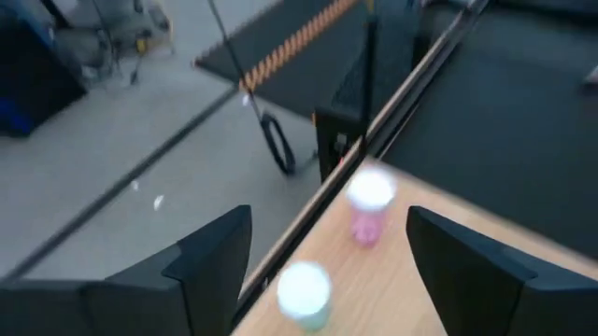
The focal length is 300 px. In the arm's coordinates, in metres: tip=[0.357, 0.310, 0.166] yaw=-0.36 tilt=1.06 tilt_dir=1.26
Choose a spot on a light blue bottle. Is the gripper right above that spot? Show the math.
Light blue bottle: pixel (304, 291)
Spot straight below the gripper: (335, 311)
Gap right in the picture ≈ -0.015 m
Gap up in the picture ≈ -0.007 m (as if seen from straight overhead; perspective puts the point's pixel above the landing spot)
Picture right, in the arm's axes = (cos(yaw), sin(yaw)) = (cos(-0.36), sin(-0.36)) = (0.936, -0.352)
Picture up, in the arm's axes = (-sin(yaw), cos(yaw)) = (0.352, 0.936)
Move = gap right × picture right + gap up × picture up = -0.015 × (0.936, -0.352) + (-0.007) × (0.352, 0.936) = (-0.017, -0.001) m
Goal = tip + move = (0.357, 0.310) + (-0.017, -0.001) = (0.340, 0.309) m
Distance to move = √((-0.017)² + (-0.001)²) = 0.017 m
Lined up (within 0.02 m)? 0.017 < 0.02, so yes
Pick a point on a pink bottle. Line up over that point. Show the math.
Pink bottle: pixel (368, 207)
Spot straight below the gripper: (335, 311)
Gap right in the picture ≈ 0.022 m
Gap up in the picture ≈ 0.037 m
Picture right, in the arm's axes = (cos(yaw), sin(yaw)) = (cos(-0.36), sin(-0.36)) = (0.936, -0.352)
Picture up, in the arm's axes = (-sin(yaw), cos(yaw)) = (0.352, 0.936)
Move = gap right × picture right + gap up × picture up = 0.022 × (0.936, -0.352) + 0.037 × (0.352, 0.936) = (0.034, 0.027) m
Goal = tip + move = (0.357, 0.310) + (0.034, 0.027) = (0.391, 0.337) m
Distance to move = √(0.034² + 0.027²) = 0.043 m
Lined up before the move (within 0.02 m)? 0.043 ≥ 0.02, so no
